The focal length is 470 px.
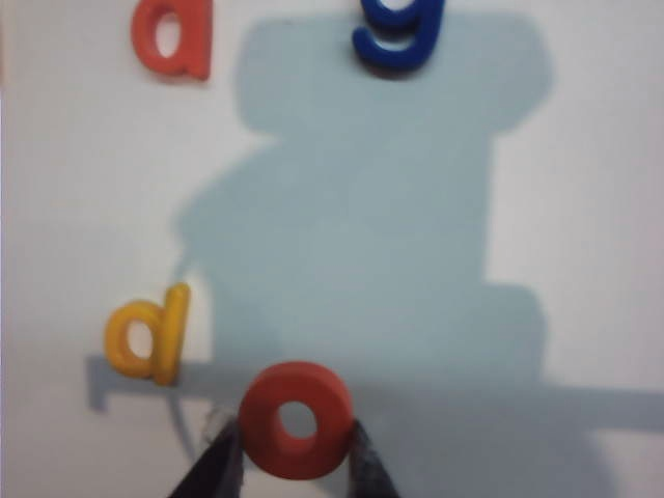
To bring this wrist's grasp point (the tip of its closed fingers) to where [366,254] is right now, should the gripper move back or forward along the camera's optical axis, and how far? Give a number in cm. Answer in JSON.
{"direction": "forward", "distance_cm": 3.9}

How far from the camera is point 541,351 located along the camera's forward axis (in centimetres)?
13.3

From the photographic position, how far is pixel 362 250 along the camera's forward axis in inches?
5.31

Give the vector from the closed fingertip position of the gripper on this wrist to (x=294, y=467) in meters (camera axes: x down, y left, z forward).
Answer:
(0.009, 0.000, 0.003)

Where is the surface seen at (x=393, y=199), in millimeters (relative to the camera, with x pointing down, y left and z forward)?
(-13, -16, 132)

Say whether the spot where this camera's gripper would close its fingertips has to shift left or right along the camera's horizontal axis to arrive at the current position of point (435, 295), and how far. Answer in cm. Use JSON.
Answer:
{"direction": "right", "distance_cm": 3.7}

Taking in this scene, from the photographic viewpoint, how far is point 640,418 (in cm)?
13.3

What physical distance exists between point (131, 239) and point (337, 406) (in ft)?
0.282

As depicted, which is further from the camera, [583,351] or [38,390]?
[38,390]

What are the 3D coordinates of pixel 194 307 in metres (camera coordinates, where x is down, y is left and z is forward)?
(0.018, 0.044, 0.144)

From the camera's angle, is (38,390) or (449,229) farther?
(38,390)

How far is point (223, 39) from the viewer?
0.427ft

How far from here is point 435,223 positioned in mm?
131

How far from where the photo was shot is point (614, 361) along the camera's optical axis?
0.431 feet

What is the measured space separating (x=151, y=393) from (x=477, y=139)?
125 millimetres

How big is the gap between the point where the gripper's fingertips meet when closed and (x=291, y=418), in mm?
52

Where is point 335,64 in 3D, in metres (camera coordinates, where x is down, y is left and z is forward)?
(-0.049, 0.001, 0.128)

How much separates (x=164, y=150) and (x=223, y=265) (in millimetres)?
37

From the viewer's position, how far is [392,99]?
12.7 cm

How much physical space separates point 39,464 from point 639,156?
0.208 metres

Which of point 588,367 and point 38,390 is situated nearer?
point 588,367

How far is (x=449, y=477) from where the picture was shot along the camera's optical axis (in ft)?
0.468

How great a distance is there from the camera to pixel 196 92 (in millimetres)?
133

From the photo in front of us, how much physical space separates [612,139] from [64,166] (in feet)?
0.505

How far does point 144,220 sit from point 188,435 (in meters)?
0.069
